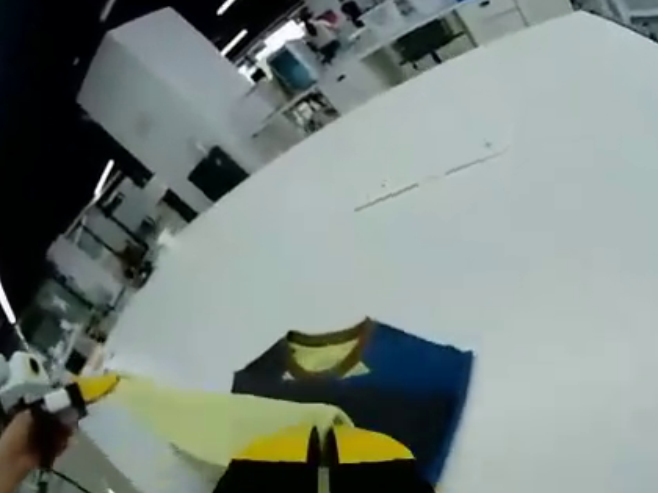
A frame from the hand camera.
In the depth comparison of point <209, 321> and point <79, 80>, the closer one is point <209, 321>.
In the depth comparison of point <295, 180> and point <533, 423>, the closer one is point <533, 423>.
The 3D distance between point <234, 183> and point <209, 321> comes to 236 cm.
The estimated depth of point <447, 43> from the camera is 260 cm.
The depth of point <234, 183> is 286 cm.
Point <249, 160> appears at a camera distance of 300 cm.
